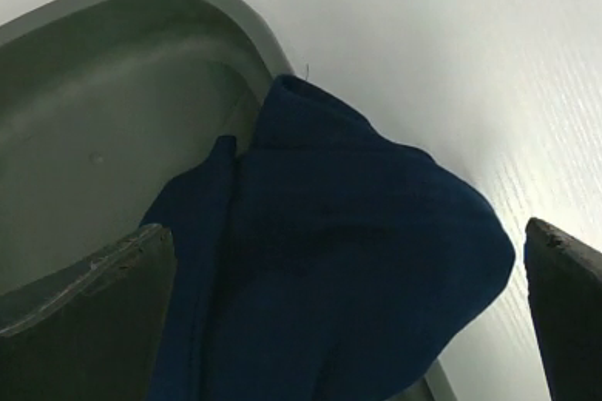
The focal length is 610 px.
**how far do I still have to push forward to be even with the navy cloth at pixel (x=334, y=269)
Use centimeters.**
approx. 3 cm

